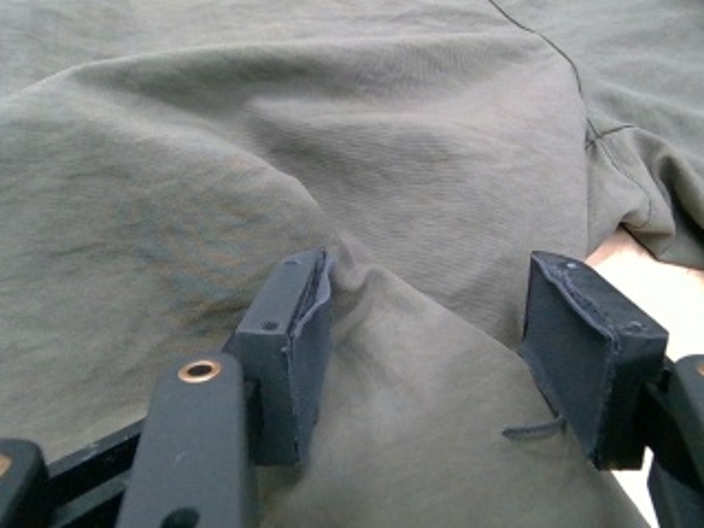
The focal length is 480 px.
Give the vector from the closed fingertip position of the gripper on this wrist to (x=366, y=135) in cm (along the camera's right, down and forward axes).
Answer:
(-1.4, -4.0, 0.8)

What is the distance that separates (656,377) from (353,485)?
5.2 centimetres

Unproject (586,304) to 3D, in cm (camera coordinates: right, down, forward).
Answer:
(3.7, 0.6, 7.3)

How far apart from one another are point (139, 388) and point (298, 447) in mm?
40

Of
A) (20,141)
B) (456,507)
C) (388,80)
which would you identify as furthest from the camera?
(388,80)

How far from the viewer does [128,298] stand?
0.099m

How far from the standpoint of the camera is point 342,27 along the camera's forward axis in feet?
0.547

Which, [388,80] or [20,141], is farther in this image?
[388,80]

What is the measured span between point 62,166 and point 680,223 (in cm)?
15.7

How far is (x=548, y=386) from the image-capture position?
8.5cm

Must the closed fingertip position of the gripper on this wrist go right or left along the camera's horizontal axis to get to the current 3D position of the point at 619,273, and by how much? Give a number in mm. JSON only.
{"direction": "right", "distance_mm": 49}

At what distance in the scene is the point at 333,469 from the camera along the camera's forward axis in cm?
8.4

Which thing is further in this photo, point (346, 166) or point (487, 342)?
point (346, 166)

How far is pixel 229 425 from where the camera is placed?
59 mm

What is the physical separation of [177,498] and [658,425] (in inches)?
2.42

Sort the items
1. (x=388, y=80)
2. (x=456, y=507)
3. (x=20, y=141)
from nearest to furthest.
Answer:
(x=456, y=507)
(x=20, y=141)
(x=388, y=80)

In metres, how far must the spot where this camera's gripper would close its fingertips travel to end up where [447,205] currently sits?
0.022

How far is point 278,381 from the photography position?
0.231 ft

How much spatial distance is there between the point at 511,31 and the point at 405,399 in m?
0.140

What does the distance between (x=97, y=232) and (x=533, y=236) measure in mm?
96

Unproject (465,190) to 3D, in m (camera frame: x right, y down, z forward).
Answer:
(0.028, -0.018, 0.115)

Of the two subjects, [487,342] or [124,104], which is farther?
[124,104]

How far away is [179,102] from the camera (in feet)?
0.396

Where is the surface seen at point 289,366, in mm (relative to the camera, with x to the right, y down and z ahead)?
(-9, 15, 70)

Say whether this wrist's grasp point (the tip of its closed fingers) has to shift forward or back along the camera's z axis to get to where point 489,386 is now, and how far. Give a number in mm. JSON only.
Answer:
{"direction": "back", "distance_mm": 21}

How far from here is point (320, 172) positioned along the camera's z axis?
0.116m

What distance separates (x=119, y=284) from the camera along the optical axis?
0.100 metres
